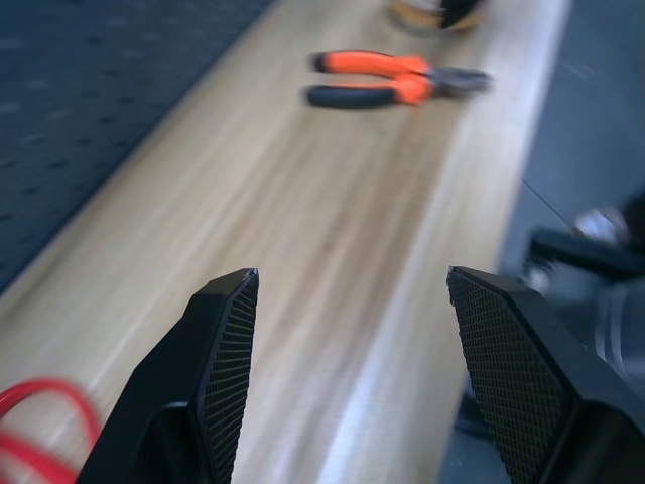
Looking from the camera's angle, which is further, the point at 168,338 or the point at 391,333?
the point at 391,333

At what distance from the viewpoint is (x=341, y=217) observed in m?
0.275

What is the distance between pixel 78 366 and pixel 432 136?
0.289 m

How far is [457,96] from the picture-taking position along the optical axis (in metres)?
0.333

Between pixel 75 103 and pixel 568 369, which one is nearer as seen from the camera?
pixel 568 369

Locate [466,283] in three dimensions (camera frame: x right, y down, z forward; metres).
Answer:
(0.036, 0.010, 0.099)

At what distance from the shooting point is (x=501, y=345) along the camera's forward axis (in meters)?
0.078

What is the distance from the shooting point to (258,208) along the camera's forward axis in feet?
0.937

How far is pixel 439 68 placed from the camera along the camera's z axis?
1.176 ft

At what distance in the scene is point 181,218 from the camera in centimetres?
28.7

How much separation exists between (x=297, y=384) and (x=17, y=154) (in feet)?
0.736

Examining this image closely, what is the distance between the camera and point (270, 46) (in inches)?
15.64

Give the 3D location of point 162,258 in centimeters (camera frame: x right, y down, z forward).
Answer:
(-10.8, 1.0, 26.9)

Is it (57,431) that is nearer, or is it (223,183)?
(57,431)

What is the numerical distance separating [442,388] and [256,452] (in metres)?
0.102

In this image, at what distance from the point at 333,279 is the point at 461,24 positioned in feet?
0.971

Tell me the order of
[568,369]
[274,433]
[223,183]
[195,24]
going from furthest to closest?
1. [195,24]
2. [223,183]
3. [274,433]
4. [568,369]

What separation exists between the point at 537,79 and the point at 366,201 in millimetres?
199

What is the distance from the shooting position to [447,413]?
0.204 metres

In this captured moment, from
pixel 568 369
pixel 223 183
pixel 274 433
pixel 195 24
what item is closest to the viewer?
pixel 568 369

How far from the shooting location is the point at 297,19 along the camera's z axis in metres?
0.423

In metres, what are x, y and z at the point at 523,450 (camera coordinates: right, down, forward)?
(0.036, 0.037, 0.070)

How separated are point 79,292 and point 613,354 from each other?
420mm
